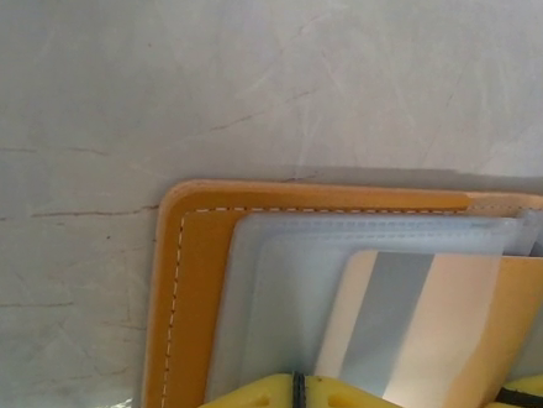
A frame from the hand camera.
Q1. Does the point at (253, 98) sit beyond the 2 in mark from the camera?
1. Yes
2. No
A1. 1

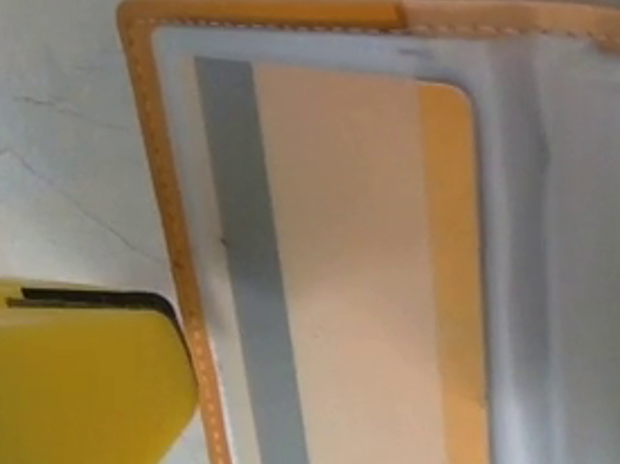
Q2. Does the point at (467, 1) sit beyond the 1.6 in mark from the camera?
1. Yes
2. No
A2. 1

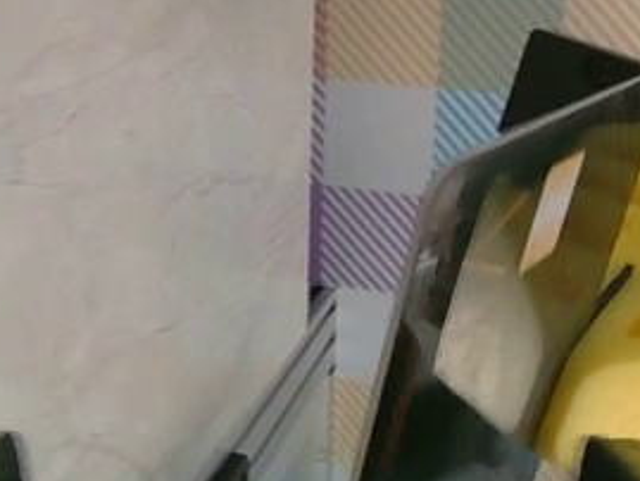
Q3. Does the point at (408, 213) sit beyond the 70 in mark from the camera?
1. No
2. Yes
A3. 1

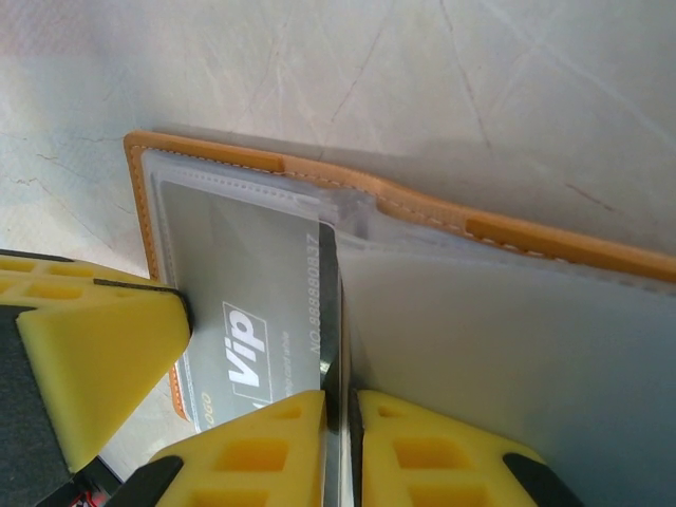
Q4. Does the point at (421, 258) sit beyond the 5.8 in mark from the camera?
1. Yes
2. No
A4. 2

